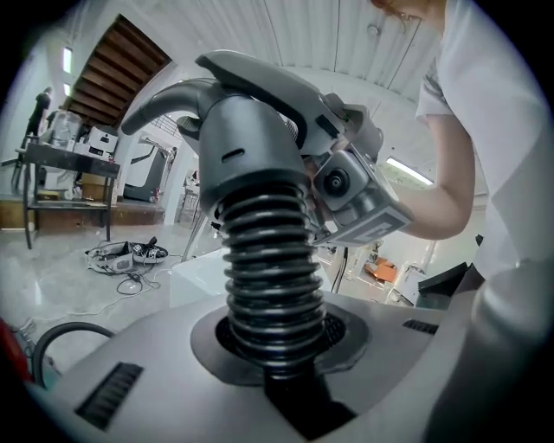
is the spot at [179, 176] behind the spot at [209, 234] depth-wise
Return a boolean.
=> false
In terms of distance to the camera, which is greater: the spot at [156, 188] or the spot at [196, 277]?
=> the spot at [156, 188]
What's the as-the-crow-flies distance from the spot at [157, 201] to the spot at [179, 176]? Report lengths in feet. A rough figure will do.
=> 2ft
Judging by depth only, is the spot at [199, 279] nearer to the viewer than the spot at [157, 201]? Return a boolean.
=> true
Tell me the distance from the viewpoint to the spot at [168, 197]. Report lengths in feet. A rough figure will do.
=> 6ft
